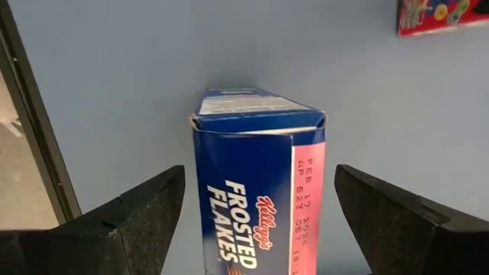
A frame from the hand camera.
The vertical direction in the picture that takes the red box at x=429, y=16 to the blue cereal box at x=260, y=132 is down.
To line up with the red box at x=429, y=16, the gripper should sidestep right.
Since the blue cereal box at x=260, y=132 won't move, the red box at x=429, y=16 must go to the left in the image to meet it.
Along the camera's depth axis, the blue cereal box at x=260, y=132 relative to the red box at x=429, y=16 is closer.
